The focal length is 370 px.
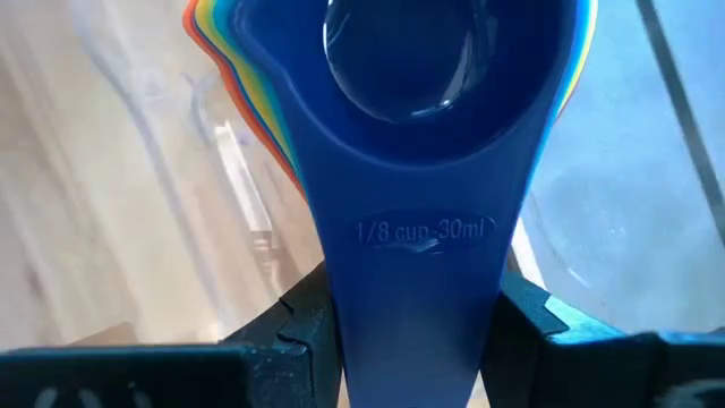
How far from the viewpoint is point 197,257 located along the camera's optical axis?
24.5cm

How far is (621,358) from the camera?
44 mm

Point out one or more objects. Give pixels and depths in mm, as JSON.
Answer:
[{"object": "measuring cups", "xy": [442, 68], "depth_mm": 71}, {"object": "stacked flat handles", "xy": [415, 283], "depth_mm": 73}]

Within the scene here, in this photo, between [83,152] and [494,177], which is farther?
[83,152]

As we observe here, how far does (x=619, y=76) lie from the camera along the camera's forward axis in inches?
12.48

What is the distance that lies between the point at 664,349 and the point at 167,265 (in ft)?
0.86

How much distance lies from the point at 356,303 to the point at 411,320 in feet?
0.04

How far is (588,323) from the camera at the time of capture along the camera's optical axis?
65mm

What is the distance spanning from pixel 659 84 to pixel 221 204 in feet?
1.25

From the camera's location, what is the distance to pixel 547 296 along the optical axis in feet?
0.25

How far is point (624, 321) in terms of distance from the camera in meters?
0.30

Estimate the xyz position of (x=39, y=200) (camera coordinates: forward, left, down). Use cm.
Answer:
(23.0, 20.9, -0.3)

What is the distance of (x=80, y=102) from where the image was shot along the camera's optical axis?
0.778 feet

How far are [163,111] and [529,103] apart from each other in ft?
0.83

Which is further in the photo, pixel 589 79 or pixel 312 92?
pixel 589 79

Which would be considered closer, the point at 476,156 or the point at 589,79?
the point at 476,156

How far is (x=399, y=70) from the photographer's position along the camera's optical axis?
7.1cm

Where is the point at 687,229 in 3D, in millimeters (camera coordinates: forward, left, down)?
(322, -281, 22)
